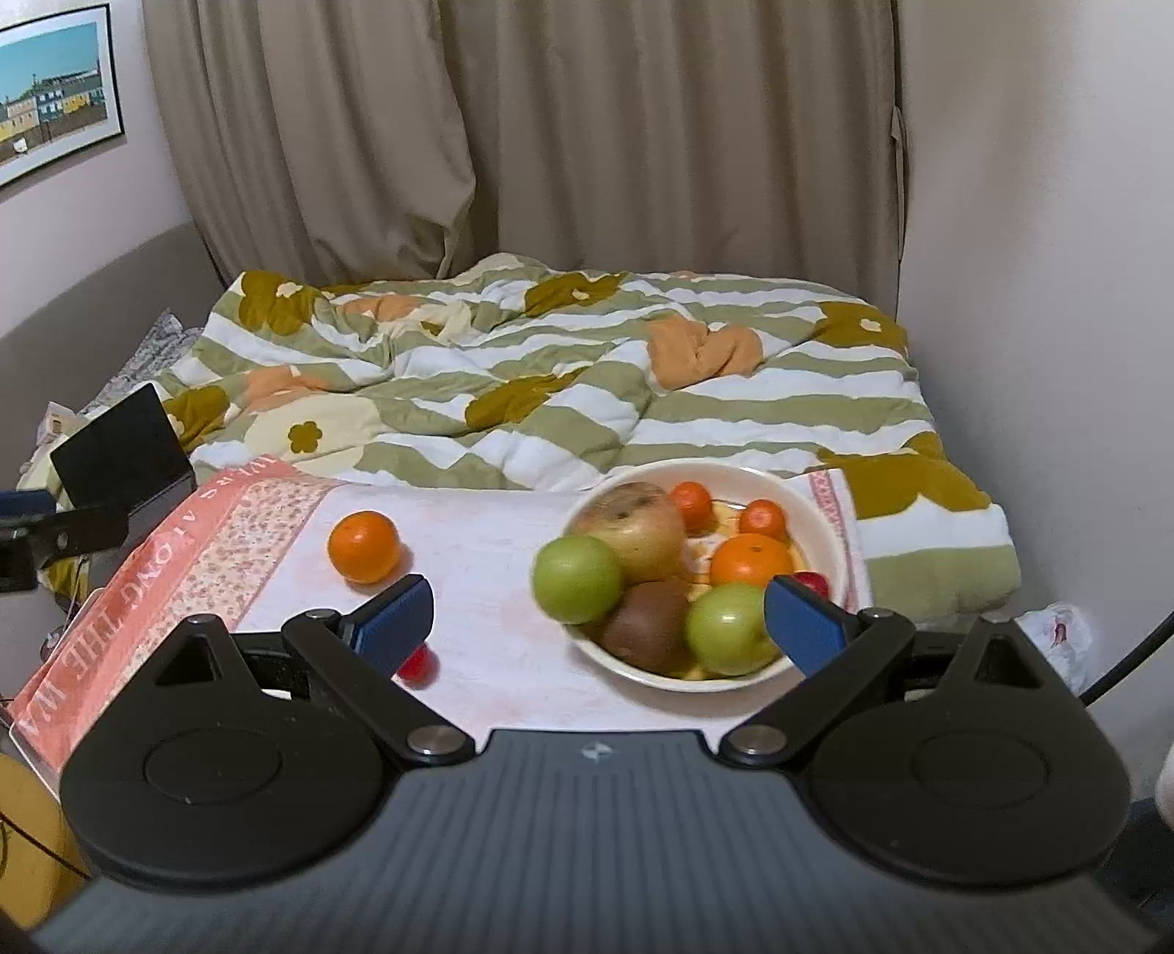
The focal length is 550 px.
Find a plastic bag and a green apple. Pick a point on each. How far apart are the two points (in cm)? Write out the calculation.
Plastic bag: pixel (1041, 627), depth ~ 52.7 cm
Green apple: pixel (577, 577), depth ~ 29.8 cm
Gap across the image ~ 63.9 cm
Depth gap = 52.7 - 29.8 = 22.9 cm
Total distance = sqrt(gap across the image**2 + depth gap**2) = sqrt(63.9**2 + 22.9**2) = 67.9 cm
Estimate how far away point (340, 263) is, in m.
1.44
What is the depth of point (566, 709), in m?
0.31
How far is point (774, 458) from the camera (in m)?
0.67
